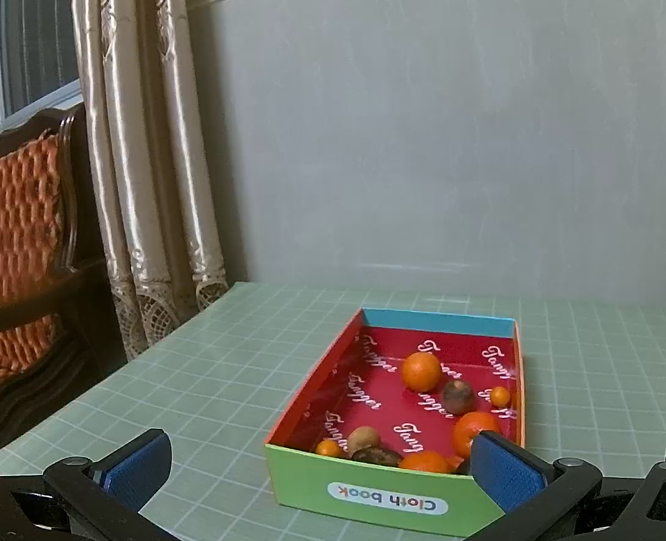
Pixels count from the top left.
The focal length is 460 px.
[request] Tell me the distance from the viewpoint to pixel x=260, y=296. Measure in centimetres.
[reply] about 72.0 cm
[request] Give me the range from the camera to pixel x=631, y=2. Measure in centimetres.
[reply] about 47.1 cm
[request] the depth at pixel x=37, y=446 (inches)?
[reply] about 14.2 in
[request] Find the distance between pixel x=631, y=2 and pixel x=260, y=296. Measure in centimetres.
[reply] about 74.0 cm
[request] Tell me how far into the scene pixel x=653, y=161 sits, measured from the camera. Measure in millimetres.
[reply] about 530 mm
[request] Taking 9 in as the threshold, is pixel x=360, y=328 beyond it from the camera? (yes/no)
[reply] yes
